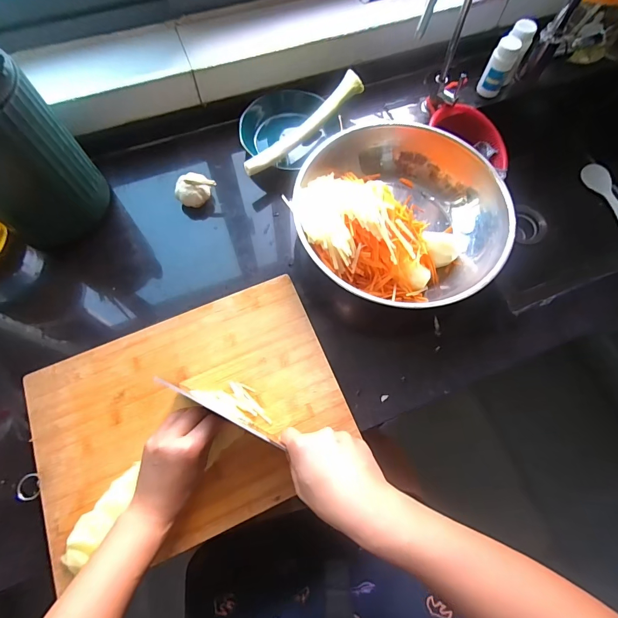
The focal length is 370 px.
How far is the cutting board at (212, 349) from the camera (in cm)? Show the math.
Edges: (40, 497), (338, 382)
Physical size ≈ 40.2 cm
Size in pixels = sqrt((338 - 40)^2 + (497 - 382)^2) = 319 px
Distance = focal length * physical size / size in pixels = 370 * 40.2 / 319 = 46.6 cm
